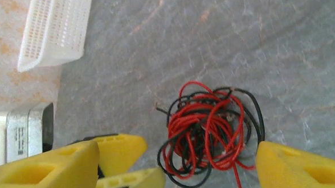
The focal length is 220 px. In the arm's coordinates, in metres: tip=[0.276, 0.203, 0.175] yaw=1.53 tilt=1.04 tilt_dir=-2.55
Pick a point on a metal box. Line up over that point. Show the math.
Metal box: at (28, 130)
Spot straight below the gripper: (302, 145)
Offset right in the picture ≈ -0.131 m
Offset up in the picture ≈ 0.012 m
Picture right, in the arm's axes = (cos(yaw), sin(yaw)) = (cos(1.53), sin(1.53)) = (0.041, 0.999)
Picture up, in the arm's axes = (-sin(yaw), cos(yaw)) = (-0.999, 0.041)
Move = offset right × picture right + offset up × picture up = -0.131 × (0.041, 0.999) + 0.012 × (-0.999, 0.041) = (-0.017, -0.130) m
Target = tip + move = (0.276, 0.203) + (-0.017, -0.130) = (0.259, 0.073) m
Distance to move = √((-0.017)² + (-0.130)²) = 0.131 m
Lined up before the move (within 0.02 m)? 0.131 ≥ 0.02, so no
